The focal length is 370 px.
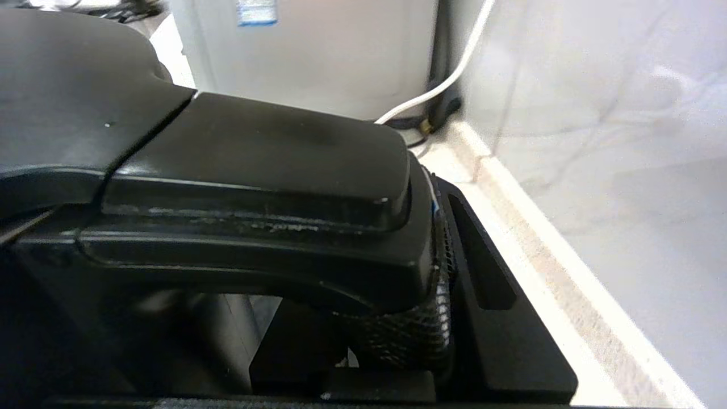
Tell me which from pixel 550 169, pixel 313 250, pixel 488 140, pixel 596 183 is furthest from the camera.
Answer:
pixel 488 140

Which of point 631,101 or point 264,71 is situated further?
point 264,71

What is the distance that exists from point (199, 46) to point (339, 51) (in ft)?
0.587

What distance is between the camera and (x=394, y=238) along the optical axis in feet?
0.197

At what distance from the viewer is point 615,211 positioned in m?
0.300

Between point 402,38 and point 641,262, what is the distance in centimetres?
39.1

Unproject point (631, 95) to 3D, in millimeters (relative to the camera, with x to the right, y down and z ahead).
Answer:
(200, -85, 276)

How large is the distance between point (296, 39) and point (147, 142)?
468 mm

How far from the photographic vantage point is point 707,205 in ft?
0.754

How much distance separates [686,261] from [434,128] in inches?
15.30

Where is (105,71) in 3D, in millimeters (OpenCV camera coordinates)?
(-52, -27, 72)

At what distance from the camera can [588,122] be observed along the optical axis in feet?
1.042

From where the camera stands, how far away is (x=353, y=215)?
0.194 ft

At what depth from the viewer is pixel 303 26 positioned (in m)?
0.470

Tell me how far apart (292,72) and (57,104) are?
477 millimetres

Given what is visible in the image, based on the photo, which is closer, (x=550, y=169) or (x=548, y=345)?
(x=548, y=345)

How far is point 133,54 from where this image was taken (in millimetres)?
79

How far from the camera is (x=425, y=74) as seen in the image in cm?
54.6

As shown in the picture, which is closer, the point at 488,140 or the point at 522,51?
the point at 522,51

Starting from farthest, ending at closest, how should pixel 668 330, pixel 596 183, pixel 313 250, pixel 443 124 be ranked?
pixel 443 124 > pixel 596 183 > pixel 668 330 > pixel 313 250

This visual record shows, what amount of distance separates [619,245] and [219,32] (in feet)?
1.601

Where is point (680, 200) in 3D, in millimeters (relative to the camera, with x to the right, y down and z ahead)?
(212, -4, 247)

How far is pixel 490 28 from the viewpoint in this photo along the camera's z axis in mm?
448
